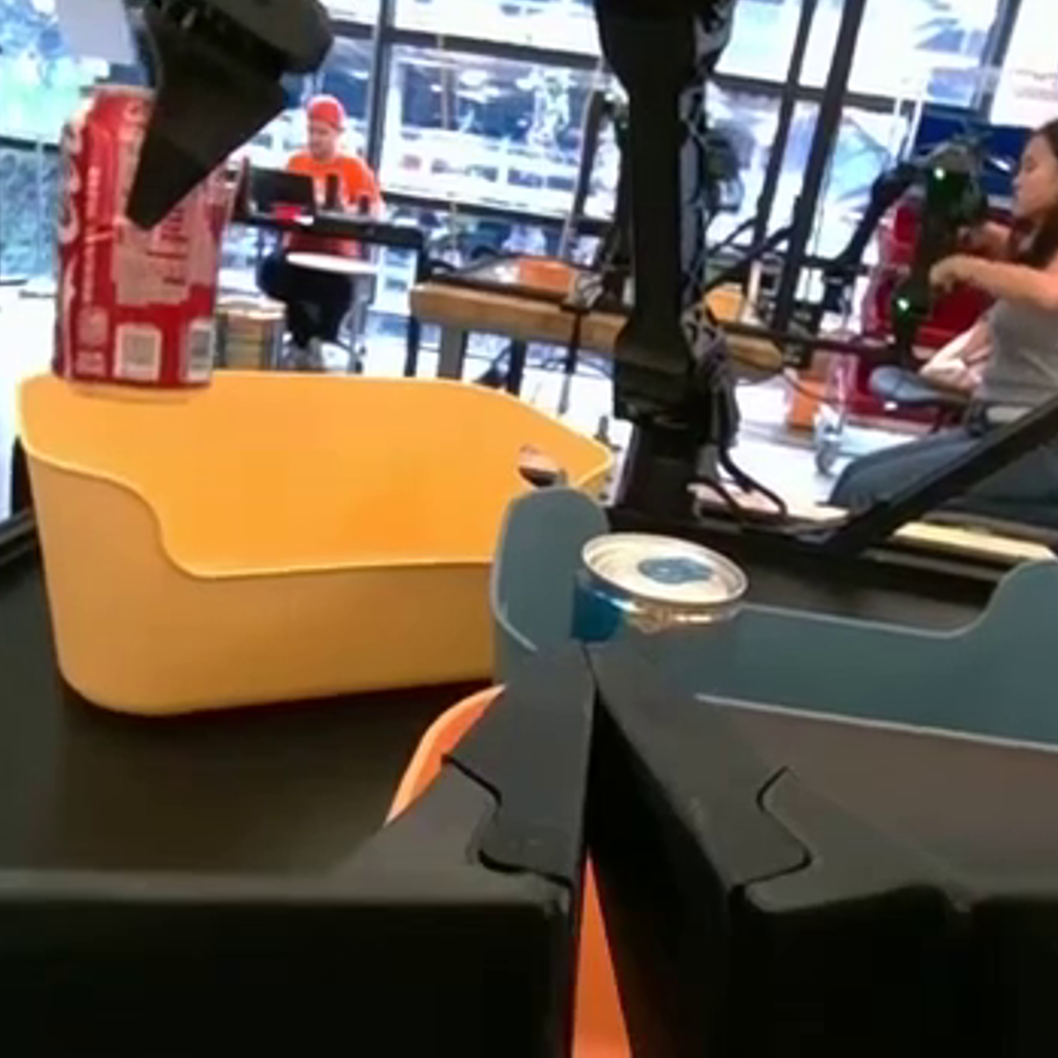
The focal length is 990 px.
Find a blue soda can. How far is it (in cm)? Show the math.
Pixel: (661, 585)
Edges: (576, 586), (746, 586)
Size in the image = 746 - 576 = 170 px
Actual size ~ 5.5 cm
Depth = focal length * actual size / size in the image = 990 * 5.5 / 170 = 32.0 cm
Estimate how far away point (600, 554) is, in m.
0.318
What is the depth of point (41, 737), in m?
0.414
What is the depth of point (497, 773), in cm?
7.3
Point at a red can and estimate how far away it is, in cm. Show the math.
Pixel: (135, 272)
Edges: (58, 234), (220, 240)
Size in the image = sqrt((220 - 58)**2 + (240 - 234)**2) = 162 px
Actual size ~ 6.4 cm
Depth = focal length * actual size / size in the image = 990 * 6.4 / 162 = 39.1 cm
